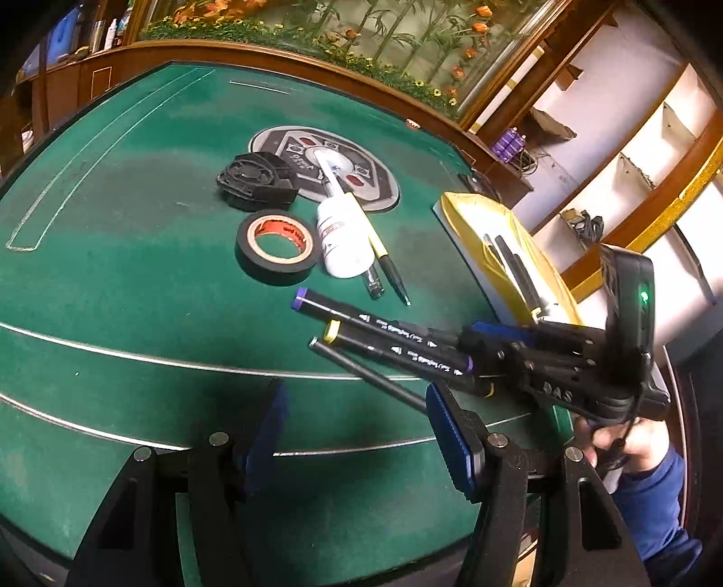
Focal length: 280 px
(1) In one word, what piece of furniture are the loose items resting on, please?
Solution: Table
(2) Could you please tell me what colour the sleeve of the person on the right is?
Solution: The person's sleeve is blue.
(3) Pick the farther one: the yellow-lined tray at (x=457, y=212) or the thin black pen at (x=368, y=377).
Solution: the yellow-lined tray
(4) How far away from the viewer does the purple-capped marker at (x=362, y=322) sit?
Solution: around 17.5 centimetres
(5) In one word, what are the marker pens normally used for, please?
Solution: Drawing
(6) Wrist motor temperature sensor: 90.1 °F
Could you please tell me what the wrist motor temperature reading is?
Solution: It is 90.1 °F.
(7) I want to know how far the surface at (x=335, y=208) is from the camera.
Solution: around 19.5 centimetres
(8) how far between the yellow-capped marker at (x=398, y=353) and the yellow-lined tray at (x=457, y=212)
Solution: around 21.3 centimetres
